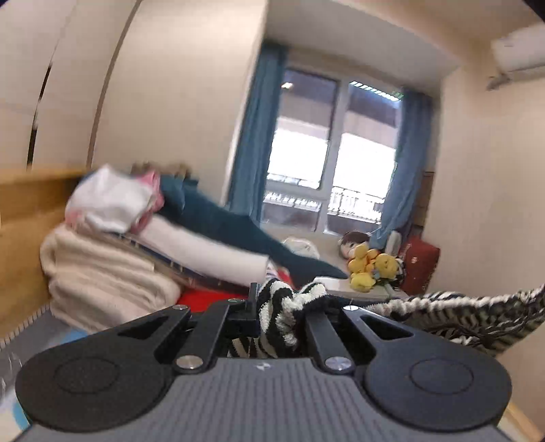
At which pixel can you see a teal cloth, and how far away, in m? It may not be in the frame, in which case answer 'unknown'.
=> (218,217), 1.07m
Would you say pixel (270,28) is behind pixel (423,371), depth-wise, from the camera's view?
=> yes
Please report the distance between the lens and the folded cream blanket. It may not be in the frame, in which case answer 'unknown'.
=> About 0.85m.
